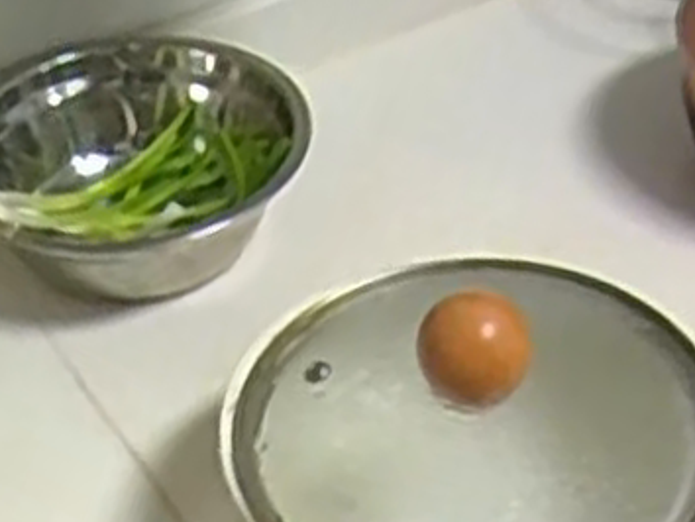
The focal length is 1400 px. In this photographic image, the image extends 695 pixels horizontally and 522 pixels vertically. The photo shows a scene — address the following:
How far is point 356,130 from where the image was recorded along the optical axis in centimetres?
76.2

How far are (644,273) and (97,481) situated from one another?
29.2 centimetres

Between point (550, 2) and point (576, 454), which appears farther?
point (550, 2)

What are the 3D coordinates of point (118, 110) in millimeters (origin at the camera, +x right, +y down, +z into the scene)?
(-119, -78, 718)

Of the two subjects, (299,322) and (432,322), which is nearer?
(432,322)

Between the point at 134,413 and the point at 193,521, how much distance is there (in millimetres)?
71

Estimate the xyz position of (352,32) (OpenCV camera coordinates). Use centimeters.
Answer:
(0.3, -13.6, 82.3)

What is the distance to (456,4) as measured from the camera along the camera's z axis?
0.851m

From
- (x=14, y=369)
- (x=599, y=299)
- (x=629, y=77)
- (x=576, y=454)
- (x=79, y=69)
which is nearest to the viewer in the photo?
(x=576, y=454)

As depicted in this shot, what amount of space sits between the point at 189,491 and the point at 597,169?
29.6 cm

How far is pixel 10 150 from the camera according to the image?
0.672 metres

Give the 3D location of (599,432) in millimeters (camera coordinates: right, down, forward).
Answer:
(85, 58, 479)

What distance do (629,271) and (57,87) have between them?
0.991 feet

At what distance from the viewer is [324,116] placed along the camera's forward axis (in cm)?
75.6

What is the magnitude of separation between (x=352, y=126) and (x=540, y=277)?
241 millimetres

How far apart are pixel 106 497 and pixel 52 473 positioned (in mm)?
28

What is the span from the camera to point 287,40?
0.809 m

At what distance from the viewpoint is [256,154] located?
759mm

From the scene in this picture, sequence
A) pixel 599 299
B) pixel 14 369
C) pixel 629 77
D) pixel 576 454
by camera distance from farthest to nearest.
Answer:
1. pixel 629 77
2. pixel 14 369
3. pixel 599 299
4. pixel 576 454

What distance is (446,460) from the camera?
0.470 m

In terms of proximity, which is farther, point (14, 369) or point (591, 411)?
point (14, 369)

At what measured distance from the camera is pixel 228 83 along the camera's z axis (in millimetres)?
719

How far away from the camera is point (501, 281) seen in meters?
0.555
